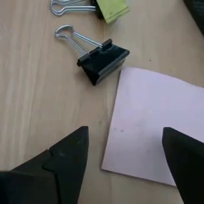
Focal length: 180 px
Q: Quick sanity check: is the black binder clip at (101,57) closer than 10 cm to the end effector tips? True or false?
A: True
